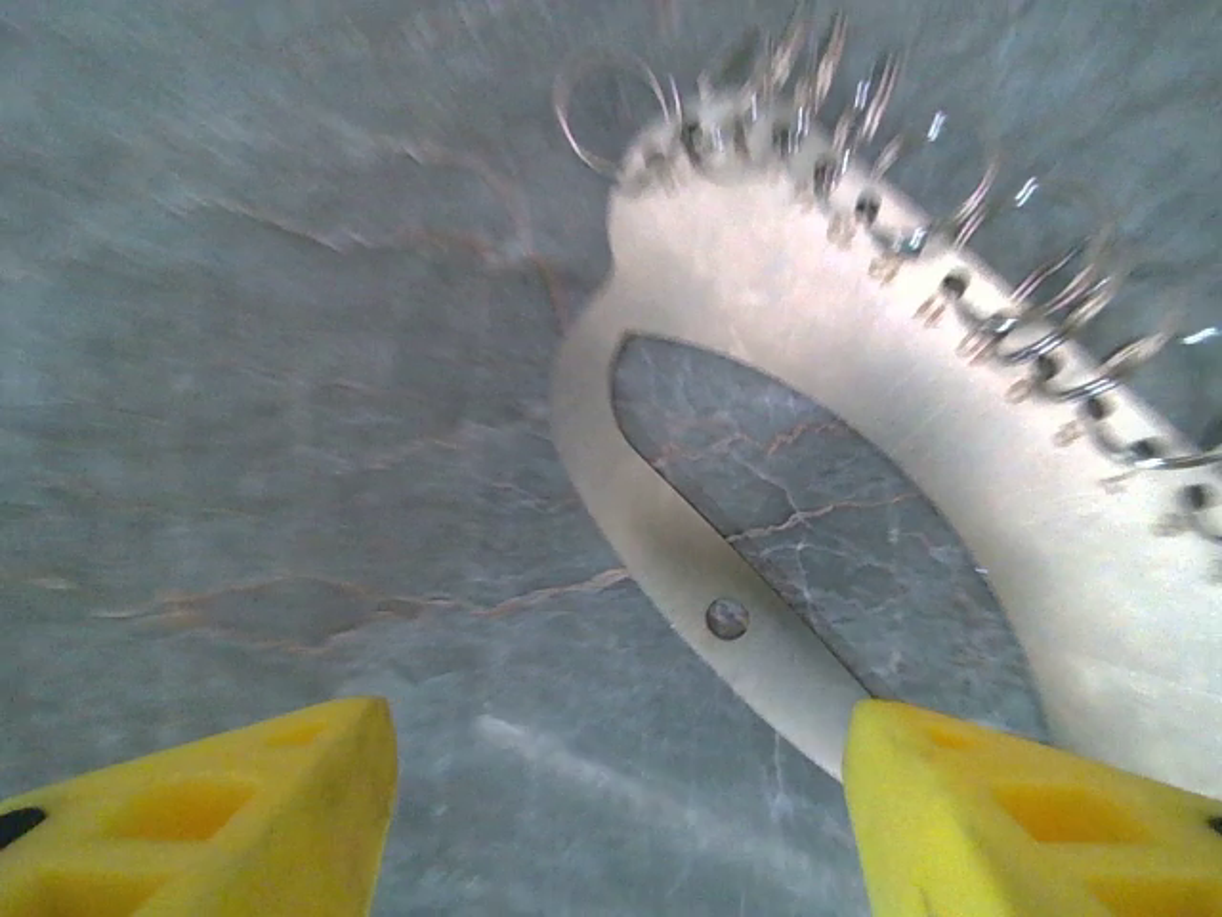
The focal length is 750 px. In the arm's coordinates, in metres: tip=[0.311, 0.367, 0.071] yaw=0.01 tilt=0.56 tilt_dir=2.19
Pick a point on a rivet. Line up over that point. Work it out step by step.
Rivet: at (726, 618)
Spot straight below the gripper: (711, 637)
Offset right in the picture ~ 0.002 m
Offset up in the picture ~ 0.004 m
Picture right, in the arm's axes = (cos(yaw), sin(yaw)) = (cos(0.01), sin(0.01)) = (1.000, 0.010)
Picture up, in the arm's axes = (-sin(yaw), cos(yaw)) = (-0.010, 1.000)
Move = offset right * picture right + offset up * picture up = 0.002 * (1.000, 0.010) + 0.004 * (-0.010, 1.000) = (0.002, 0.004) m
Goal = tip + move = (0.311, 0.367) + (0.002, 0.004) = (0.313, 0.371) m
Distance to move = sqrt(0.002**2 + 0.004**2) = 0.004 m
Lined up before the move (within 0.02 m)? 0.004 < 0.02, so yes
